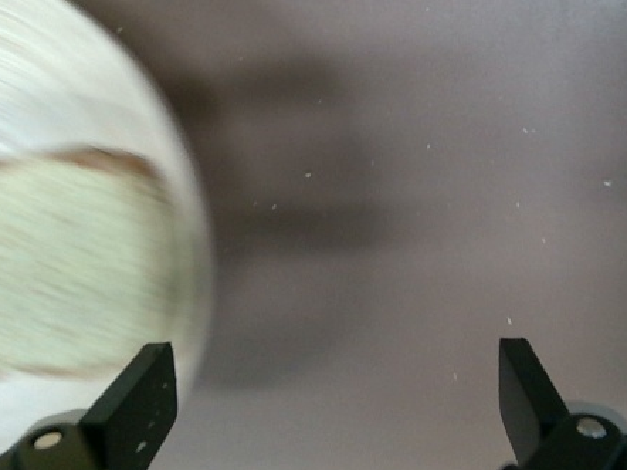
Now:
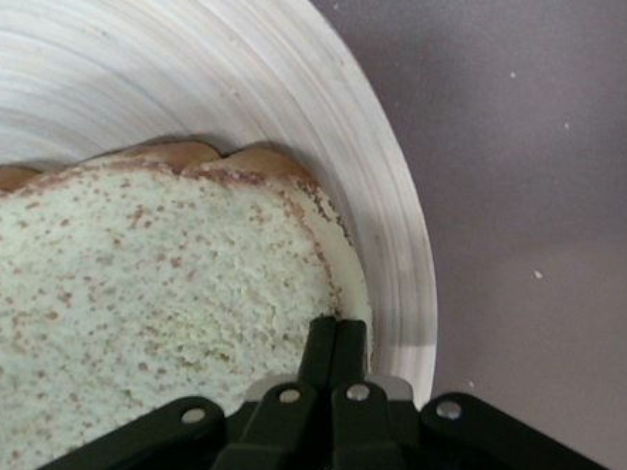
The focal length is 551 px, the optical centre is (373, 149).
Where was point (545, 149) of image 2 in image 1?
[528, 248]
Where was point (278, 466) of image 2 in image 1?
on the gripper
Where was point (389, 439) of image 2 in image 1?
on the gripper
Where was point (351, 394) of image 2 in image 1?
on the gripper
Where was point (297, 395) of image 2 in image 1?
on the gripper
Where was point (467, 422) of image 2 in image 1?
on the gripper
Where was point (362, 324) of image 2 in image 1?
on the gripper
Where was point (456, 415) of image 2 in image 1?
on the gripper
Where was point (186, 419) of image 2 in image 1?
on the gripper
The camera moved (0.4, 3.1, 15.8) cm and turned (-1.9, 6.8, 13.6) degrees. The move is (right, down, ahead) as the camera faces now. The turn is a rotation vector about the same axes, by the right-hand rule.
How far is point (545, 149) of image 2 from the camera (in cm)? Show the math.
Match in image 1: (528, 248)
Lens distortion: small
Without the rotation = (528, 248) rotated by (1.9, -6.8, -13.6) degrees = (475, 197)
Disparity in x = 475 - 545 = -70 px
Pixels from centre = 475 - 373 = 102 px
Depth = (focal length * move right - pixels from centre * move ahead) / disparity = (551 * 0.4 - 102 * 15.8) / (-70) = (220.4 - 1611.6) / (-70) = -1391.2 / (-70) = 19.9 cm
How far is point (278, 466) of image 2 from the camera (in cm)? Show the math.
Match in image 1: it moves with the camera, so can't triangulate
Estimated depth ~ 8.8 cm
